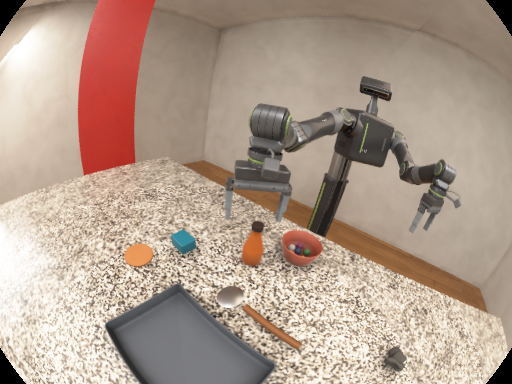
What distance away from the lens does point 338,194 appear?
3.712ft

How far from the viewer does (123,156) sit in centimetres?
98.4

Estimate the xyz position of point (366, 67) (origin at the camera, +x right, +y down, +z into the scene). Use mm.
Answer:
(1414, -1593, 1616)

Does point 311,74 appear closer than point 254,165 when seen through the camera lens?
No

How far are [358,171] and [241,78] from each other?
247.4cm

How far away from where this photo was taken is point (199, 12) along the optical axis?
6.149ft

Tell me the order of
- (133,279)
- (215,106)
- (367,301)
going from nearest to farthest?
(133,279), (367,301), (215,106)

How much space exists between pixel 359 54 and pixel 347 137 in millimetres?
1924

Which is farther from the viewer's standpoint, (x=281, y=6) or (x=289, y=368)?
(x=281, y=6)

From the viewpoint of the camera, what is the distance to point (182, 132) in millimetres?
3201

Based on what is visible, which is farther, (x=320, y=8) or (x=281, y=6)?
(x=281, y=6)

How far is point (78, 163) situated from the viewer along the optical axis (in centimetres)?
176.0

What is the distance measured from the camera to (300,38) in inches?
77.14

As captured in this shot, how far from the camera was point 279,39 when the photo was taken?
2.14 metres

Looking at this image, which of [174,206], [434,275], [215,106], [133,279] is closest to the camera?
[133,279]

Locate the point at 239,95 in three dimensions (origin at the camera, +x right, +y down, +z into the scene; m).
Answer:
(-0.295, -1.727, 2.909)

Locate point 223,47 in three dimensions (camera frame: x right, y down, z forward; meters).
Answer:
(-0.655, -2.914, 2.785)

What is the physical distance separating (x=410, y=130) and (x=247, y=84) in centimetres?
261.0

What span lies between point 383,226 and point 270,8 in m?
3.62

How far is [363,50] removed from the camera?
1.54m

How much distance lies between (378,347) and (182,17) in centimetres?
414.4

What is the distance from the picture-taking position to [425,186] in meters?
1.57

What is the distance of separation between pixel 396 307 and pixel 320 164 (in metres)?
2.29
